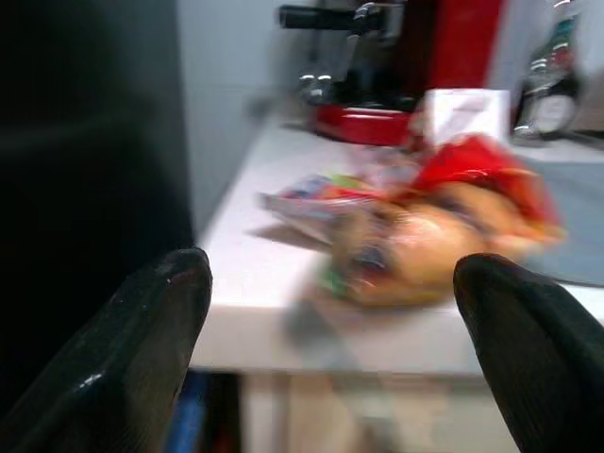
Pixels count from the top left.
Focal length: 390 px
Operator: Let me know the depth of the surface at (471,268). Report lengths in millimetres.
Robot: Maybe 93 mm.
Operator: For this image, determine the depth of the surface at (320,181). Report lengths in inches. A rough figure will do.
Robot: About 8 in from the camera.
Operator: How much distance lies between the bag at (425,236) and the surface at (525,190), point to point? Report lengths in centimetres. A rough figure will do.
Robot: approx 5 cm
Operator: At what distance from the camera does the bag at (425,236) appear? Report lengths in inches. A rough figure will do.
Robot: Roughly 5 in.
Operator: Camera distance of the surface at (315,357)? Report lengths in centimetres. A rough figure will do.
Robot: The camera is 18 cm from the surface at (315,357).
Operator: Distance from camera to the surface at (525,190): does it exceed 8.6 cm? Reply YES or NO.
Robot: YES
